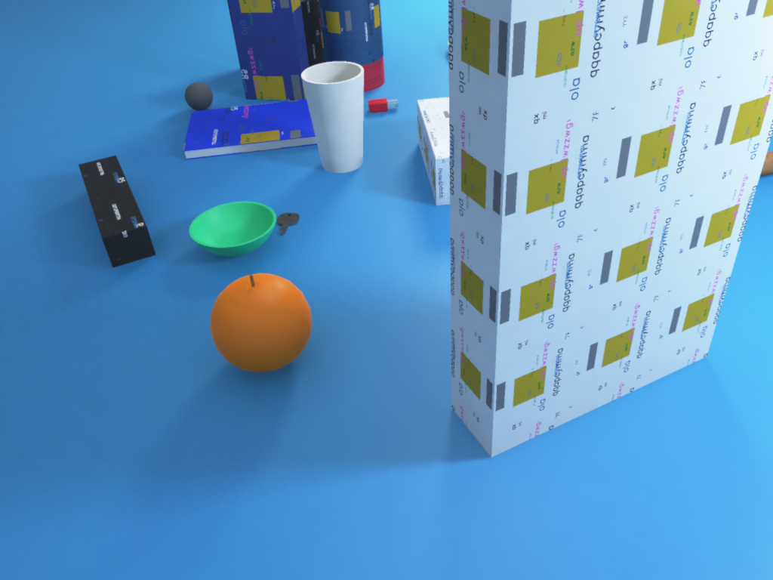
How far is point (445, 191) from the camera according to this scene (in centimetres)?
74.2

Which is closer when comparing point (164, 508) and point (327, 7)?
point (164, 508)

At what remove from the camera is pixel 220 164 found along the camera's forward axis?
868 mm

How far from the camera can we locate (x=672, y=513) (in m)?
0.43

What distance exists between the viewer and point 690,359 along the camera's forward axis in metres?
0.53

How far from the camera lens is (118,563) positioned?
1.415ft

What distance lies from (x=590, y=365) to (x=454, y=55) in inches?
9.26

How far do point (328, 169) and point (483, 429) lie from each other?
17.78 inches

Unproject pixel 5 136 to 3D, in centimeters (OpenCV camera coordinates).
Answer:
(-54.2, -21.8, 98.2)

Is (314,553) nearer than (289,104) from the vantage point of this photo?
Yes

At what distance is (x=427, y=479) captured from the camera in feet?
1.53

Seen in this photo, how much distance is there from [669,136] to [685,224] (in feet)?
0.24

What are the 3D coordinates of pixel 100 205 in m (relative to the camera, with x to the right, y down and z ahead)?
(-0.302, -0.089, 0.727)

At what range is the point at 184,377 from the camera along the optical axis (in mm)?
562

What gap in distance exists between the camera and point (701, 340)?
0.53 meters

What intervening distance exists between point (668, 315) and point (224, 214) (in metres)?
0.46

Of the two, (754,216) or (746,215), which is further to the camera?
(754,216)
